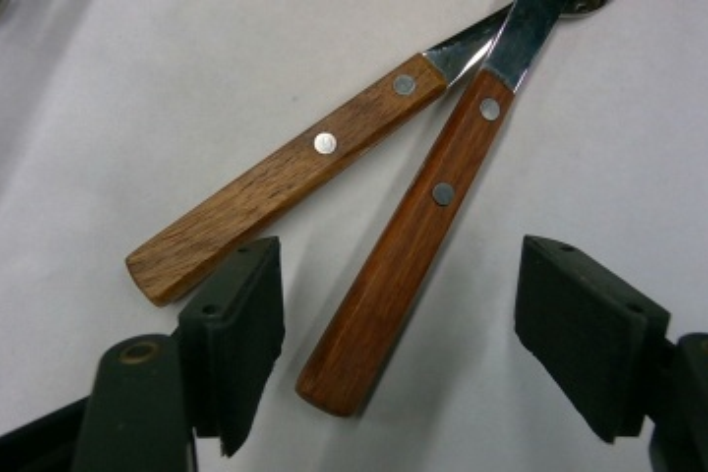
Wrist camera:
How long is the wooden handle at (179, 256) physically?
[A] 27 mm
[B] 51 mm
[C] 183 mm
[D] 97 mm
D
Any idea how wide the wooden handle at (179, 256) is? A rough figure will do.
14 mm
